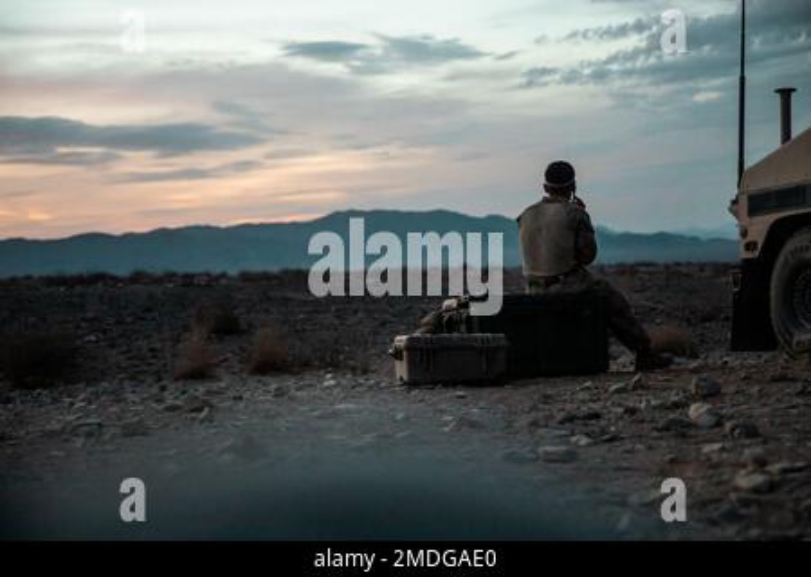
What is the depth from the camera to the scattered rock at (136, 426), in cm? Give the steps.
Edge pixels: (119, 429), (149, 427)
Actual size across the view ≈ 21.0 cm
Apparent size = √((149 − 119)² + (429 − 427)²) = 30 px
Focal length ≈ 1060 px
Depth = focal length × actual size ÷ apparent size = 1060 × 21.0 ÷ 30 = 742.0 cm
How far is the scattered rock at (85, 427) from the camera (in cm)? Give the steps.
Edge pixels: (72, 428), (103, 426)
Actual size across the view ≈ 23.1 cm
Apparent size = √((103 − 72)² + (428 − 426)²) = 31 px
Depth = focal length × actual size ÷ apparent size = 1060 × 23.1 ÷ 31 = 789.9 cm
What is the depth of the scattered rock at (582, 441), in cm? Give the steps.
Edge pixels: (570, 440), (594, 440)
Actual size across the view ≈ 14.6 cm
Apparent size = 594 − 570 = 24 px
Depth = focal length × actual size ÷ apparent size = 1060 × 14.6 ÷ 24 = 644.8 cm
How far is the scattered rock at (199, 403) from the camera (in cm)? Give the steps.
Edge pixels: (183, 404), (211, 404)
Actual size across the view ≈ 22.4 cm
Apparent size = 211 − 183 = 28 px
Depth = focal length × actual size ÷ apparent size = 1060 × 22.4 ÷ 28 = 848.0 cm
